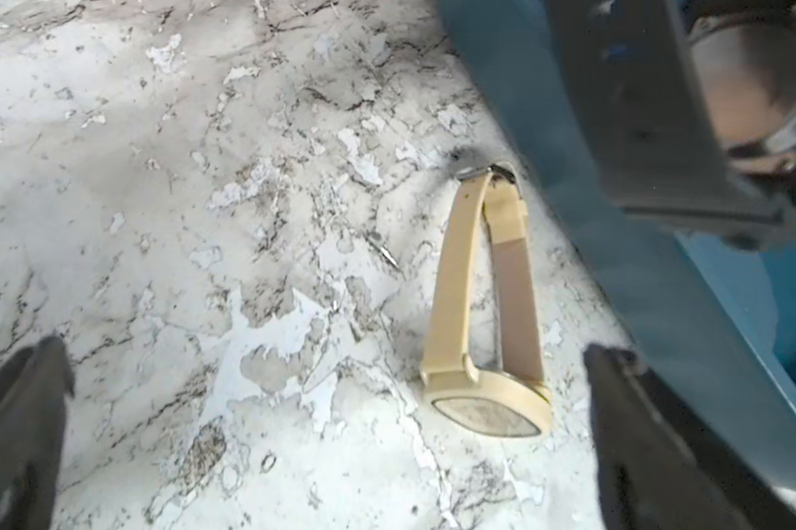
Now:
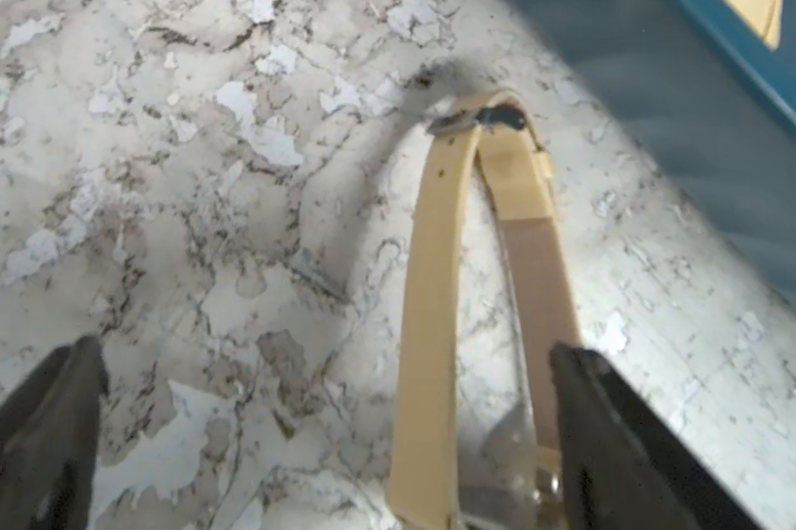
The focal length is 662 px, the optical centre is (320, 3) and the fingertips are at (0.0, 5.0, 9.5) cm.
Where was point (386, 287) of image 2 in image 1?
[423, 268]
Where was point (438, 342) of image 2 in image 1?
[456, 304]
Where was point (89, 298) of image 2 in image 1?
[254, 228]
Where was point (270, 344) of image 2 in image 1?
[352, 283]
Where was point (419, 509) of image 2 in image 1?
[447, 363]
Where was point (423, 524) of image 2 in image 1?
[450, 368]
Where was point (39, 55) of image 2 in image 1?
[245, 87]
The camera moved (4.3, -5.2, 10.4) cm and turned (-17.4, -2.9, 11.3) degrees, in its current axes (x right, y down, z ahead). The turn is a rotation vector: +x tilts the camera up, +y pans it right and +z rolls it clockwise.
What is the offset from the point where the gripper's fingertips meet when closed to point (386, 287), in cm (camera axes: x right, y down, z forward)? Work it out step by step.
In image 1: (423, 268)
Lens distortion: small
Without the rotation = (423, 268) rotated by (17.4, 2.9, -11.3) degrees = (478, 30)
Shift in y = 30 - 287 = -257 px
Pixels from centre = 30 - 3 = 27 px
Depth = (focal length * move down - pixels from centre * move ahead) / shift = (662 * (-5.2) - 27 * 10.4) / (-257) = (-3442.4 - 280.8) / (-257) = -3723.2 / (-257) = 14.5 cm
Right of the camera ~ 1.4 cm
Down from the camera ~ 5.8 cm
Offset = (right, down, depth) - fingertips = (1.4, 5.8, 14.5) - (0.0, 5.0, 9.5) = (1.4, 0.8, 5.0) cm
Would closing now pinch that exact spot? no
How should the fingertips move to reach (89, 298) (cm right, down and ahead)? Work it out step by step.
In image 1: (254, 228)
Lens distortion: small
Without the rotation = (254, 228) rotated by (17.4, 2.9, -11.3) degrees = (314, 24)
Shift in y = 24 - 298 = -274 px
Pixels from centre = 24 - 3 = 21 px
Depth = (focal length * move down - pixels from centre * move ahead) / shift = (662 * (-5.2) - 21 * 10.4) / (-274) = (-3442.4 - 218.4) / (-274) = -3660.8 / (-274) = 13.4 cm
Right of the camera ~ -4.7 cm
Down from the camera ~ 5.6 cm
Offset = (right, down, depth) - fingertips = (-4.7, 5.6, 13.4) - (0.0, 5.0, 9.5) = (-4.7, 0.6, 3.9) cm
Would closing now pinch that exact spot? no
